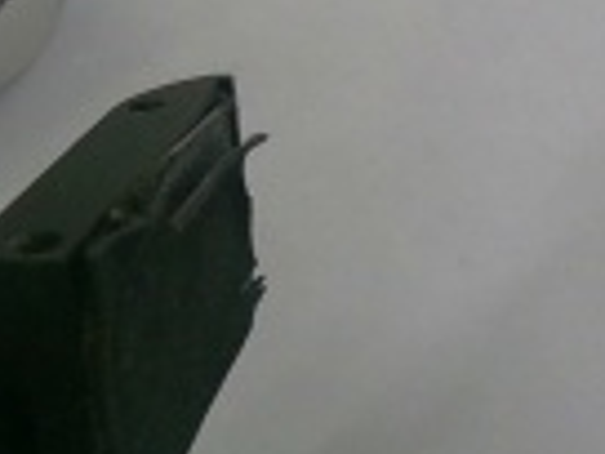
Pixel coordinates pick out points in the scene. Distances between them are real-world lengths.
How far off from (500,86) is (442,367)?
0.188 feet

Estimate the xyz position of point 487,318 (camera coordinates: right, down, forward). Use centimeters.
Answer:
(3.0, 1.5, 15.7)

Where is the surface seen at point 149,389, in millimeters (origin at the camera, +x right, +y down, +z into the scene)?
(-12, 14, 87)

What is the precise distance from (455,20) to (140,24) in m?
0.060

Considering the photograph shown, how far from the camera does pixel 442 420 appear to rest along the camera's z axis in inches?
5.90

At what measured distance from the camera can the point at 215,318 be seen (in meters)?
0.101

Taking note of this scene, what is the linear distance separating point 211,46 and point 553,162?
0.068 metres

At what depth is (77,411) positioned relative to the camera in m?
0.080

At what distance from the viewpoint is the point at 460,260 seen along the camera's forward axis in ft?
0.534

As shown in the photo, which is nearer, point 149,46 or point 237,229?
point 237,229

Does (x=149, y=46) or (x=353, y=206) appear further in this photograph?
(x=149, y=46)

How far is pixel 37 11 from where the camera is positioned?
0.605 feet

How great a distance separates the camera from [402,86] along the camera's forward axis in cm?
18.1

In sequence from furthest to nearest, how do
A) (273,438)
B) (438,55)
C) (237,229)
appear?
(438,55) > (273,438) > (237,229)

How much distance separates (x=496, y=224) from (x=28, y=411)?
0.101 metres

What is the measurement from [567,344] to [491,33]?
66 mm

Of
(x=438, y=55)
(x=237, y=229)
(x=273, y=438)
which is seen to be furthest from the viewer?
(x=438, y=55)

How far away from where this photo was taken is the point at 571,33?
0.185 meters

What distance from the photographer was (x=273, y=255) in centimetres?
16.6

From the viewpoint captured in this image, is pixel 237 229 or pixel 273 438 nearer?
pixel 237 229

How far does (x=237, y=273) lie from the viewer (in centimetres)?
10.6

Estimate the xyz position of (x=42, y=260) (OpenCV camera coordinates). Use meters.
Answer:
(-0.018, 0.002, 0.076)

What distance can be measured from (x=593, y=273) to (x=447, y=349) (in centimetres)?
2.9
